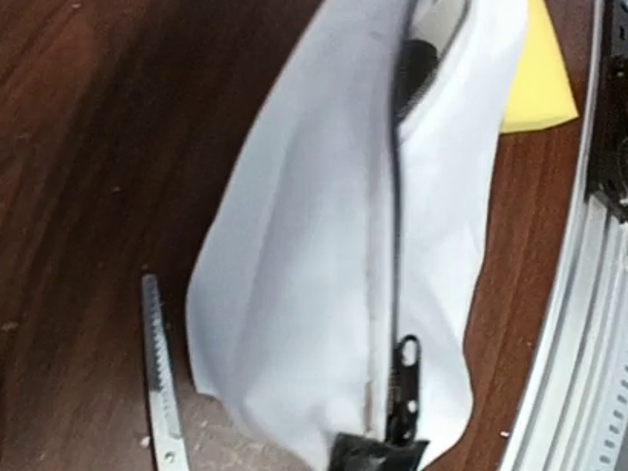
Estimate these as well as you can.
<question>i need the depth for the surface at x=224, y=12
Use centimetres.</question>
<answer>20.6 cm</answer>
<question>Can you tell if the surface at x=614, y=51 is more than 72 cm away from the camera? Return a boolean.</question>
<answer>False</answer>
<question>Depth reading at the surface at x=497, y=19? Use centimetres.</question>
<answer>15.6 cm</answer>
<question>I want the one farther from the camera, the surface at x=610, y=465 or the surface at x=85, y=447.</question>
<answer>The surface at x=610, y=465</answer>
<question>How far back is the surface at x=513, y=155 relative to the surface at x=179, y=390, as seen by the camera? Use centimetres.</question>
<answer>9.6 cm</answer>
